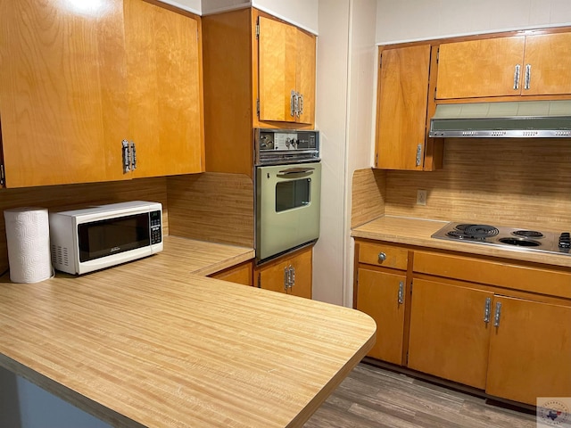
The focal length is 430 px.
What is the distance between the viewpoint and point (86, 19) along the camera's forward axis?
65.5 inches

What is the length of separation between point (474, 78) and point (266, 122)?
1.29 meters

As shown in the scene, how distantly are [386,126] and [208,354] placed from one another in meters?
2.15

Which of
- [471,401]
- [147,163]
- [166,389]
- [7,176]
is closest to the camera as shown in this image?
[166,389]

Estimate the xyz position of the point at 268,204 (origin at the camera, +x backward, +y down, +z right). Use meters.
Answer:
(-2.29, -0.05, -0.09)

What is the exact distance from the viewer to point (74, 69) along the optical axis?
1645 millimetres

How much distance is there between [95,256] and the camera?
1.86 m

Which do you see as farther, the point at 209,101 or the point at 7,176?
the point at 209,101

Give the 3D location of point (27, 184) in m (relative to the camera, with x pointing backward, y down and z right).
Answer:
(-1.55, -0.11, -0.92)

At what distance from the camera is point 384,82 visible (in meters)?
2.86

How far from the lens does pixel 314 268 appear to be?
287 centimetres

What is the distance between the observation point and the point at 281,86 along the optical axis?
2.35 m

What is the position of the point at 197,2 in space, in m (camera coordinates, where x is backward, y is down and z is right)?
(-2.23, -1.09, -0.45)

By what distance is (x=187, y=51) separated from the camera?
2.20 meters

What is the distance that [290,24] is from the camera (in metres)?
2.40

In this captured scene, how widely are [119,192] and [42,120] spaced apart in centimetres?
79

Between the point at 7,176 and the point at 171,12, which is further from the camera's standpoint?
the point at 171,12

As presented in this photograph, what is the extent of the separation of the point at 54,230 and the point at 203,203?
2.69 feet

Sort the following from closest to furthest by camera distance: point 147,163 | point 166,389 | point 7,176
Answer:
point 166,389 → point 7,176 → point 147,163

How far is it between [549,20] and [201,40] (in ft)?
6.15

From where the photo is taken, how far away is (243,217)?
2.31 meters

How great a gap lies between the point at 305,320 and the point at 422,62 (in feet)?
6.57
